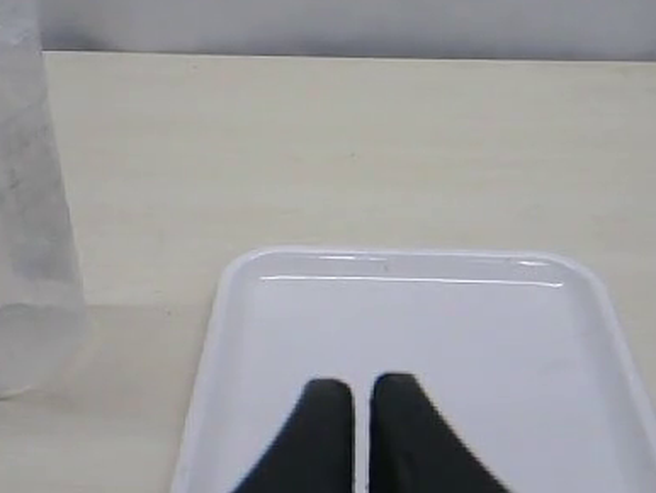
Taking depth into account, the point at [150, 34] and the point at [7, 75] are 414 millimeters apart.
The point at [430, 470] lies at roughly 87 millimeters from the camera.
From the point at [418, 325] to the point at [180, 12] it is 388 millimeters.
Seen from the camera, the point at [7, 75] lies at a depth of 300 millimeters.
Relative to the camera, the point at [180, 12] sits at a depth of 684 millimeters.
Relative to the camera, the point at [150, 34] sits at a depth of 696 millimeters.
